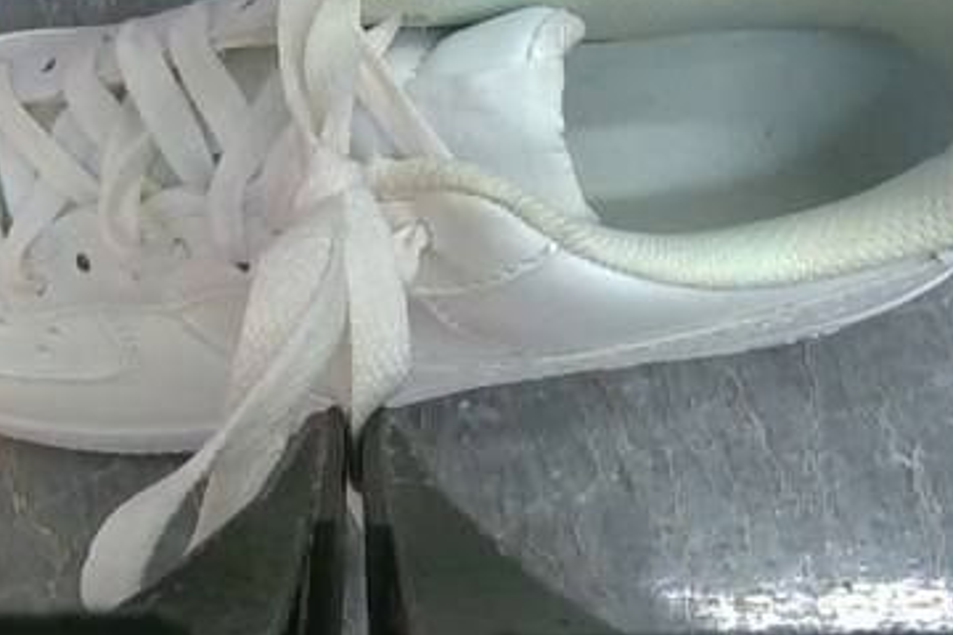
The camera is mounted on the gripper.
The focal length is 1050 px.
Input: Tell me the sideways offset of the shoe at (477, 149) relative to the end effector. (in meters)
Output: Right: 0.019 m.
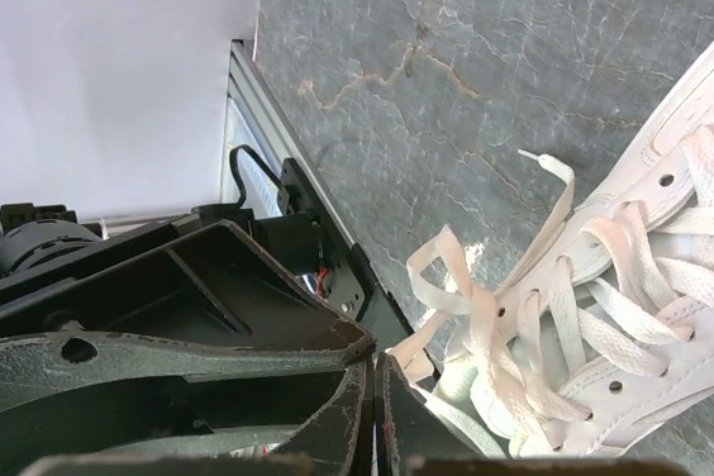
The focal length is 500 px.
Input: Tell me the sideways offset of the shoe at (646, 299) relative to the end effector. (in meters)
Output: Right: 0.076 m.
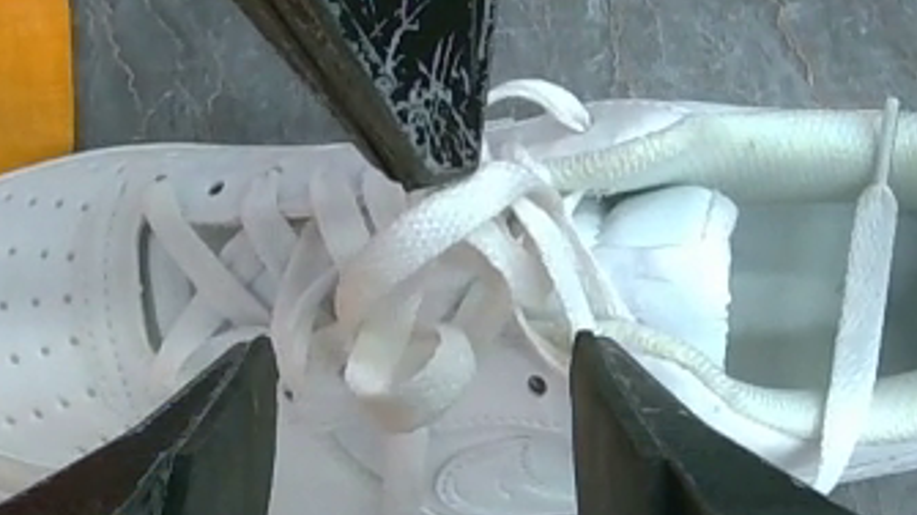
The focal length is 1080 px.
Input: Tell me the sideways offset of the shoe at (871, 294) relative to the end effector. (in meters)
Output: Right: 0.088 m.
